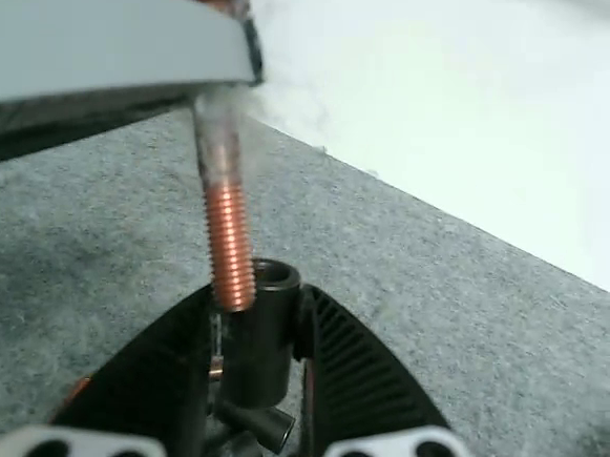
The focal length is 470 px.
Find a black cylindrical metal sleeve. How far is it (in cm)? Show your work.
Location: (258, 335)
Edge pixels: (250, 407), (266, 260)
Span in pixels = √((266 - 250)² + (407 - 260)²) = 148 px
Actual span ≈ 3.9 cm
Distance from the camera = focal length × actual span / span in pixels = 470 × 3.9 / 148 = 12.4 cm
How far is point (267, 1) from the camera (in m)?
0.503
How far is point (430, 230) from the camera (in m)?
0.433
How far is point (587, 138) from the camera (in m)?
0.391
